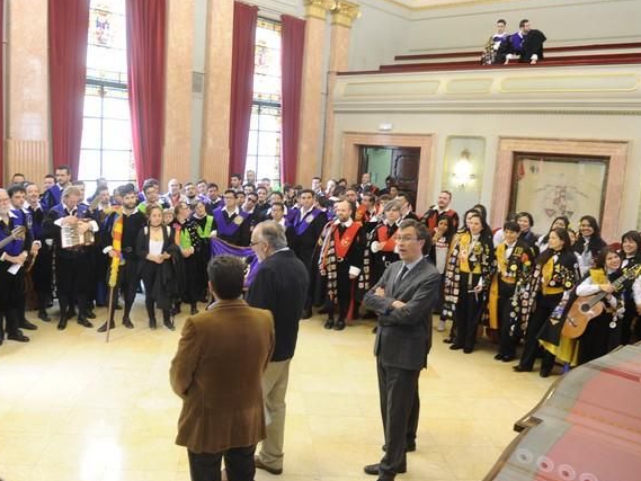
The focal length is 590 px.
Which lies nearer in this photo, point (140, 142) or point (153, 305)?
point (153, 305)

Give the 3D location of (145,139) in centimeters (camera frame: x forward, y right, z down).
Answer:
(1100, -334, -194)

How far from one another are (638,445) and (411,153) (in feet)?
42.3

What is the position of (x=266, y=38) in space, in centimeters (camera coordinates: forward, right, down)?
(1367, -128, -472)

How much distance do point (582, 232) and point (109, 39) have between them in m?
8.59

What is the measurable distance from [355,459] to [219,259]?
2.40m

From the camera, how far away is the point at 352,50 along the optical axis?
15850 millimetres

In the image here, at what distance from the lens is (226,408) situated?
9.18 feet

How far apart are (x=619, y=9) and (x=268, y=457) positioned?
618 inches

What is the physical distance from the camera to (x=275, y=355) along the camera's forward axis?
152 inches

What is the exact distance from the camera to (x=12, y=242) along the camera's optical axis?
6.11 meters

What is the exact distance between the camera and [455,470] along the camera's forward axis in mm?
4532

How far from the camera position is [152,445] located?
4.44 meters

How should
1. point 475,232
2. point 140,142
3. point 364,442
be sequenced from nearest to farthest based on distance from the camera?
1. point 364,442
2. point 475,232
3. point 140,142

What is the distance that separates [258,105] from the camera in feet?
45.5

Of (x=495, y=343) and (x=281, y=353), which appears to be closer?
(x=281, y=353)

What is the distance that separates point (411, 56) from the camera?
17.2 metres

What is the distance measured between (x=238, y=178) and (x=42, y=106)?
386 cm

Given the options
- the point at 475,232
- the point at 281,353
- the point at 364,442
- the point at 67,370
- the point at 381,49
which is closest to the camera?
the point at 281,353

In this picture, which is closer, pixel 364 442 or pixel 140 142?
pixel 364 442

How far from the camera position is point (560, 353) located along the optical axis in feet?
21.4

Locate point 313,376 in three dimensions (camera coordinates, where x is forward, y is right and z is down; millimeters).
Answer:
(6179, -78, 1431)

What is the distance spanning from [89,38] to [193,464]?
9.55 metres
